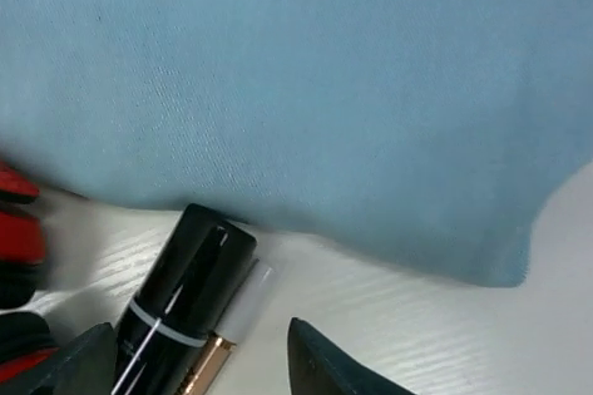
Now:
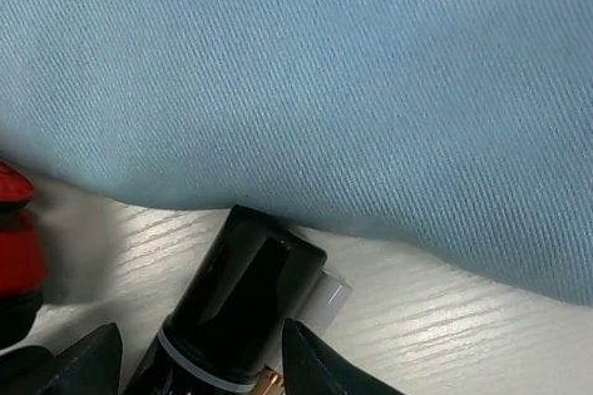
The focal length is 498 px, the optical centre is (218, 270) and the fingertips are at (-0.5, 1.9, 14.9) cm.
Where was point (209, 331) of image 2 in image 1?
[168, 295]
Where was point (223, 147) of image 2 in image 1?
[177, 157]
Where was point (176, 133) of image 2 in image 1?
[144, 148]
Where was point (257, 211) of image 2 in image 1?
[204, 206]
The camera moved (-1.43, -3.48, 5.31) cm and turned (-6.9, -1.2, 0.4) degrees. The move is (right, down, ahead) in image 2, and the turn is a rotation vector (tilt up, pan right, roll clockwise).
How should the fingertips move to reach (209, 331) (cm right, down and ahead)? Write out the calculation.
Match in image 1: (168, 295)
Lens distortion: small
Corrected for the turn = (168, 295) rotated by (6.9, 1.2, -0.4) degrees = (178, 235)
Disparity in y = 235 - 331 = -96 px
Pixels from centre = 235 - 270 = -35 px
Depth = (focal length * move down - pixels from centre * move ahead) / disparity = (498 * (-3.48) - (-35) * 5.31) / (-96) = (-1733.04 - (-185.85)) / (-96) = -1547.19 / (-96) = 16.1 cm
Right of the camera = (x - centre x) * depth / focal length = (209 - 218) * 16.1 / 498 = -0.3 cm
Down from the camera = (y - centre y) * depth / focal length = (331 - 270) * 16.1 / 498 = 2.0 cm
Offset = (right, down, depth) - fingertips = (-0.3, 2.0, 16.1) - (-0.5, 1.9, 14.9) = (0.2, 0.1, 1.2) cm
Between the fingers? maybe
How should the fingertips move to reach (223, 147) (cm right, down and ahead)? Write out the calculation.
Match in image 1: (177, 157)
Lens distortion: small
Corrected for the turn = (177, 157) rotated by (6.9, 1.2, -0.4) degrees = (185, 92)
Disparity in y = 92 - 147 = -55 px
Pixels from centre = 92 - 270 = -178 px
Depth = (focal length * move down - pixels from centre * move ahead) / disparity = (498 * (-3.48) - (-178) * 5.31) / (-55) = (-1733.04 - (-945.18)) / (-55) = -787.86 / (-55) = 14.3 cm
Right of the camera = (x - centre x) * depth / focal length = (223 - 218) * 14.3 / 498 = 0.1 cm
Down from the camera = (y - centre y) * depth / focal length = (147 - 270) * 14.3 / 498 = -3.5 cm
Offset = (right, down, depth) - fingertips = (0.1, -3.5, 14.3) - (-0.5, 1.9, 14.9) = (0.6, -5.4, -0.6) cm
Between the fingers? no
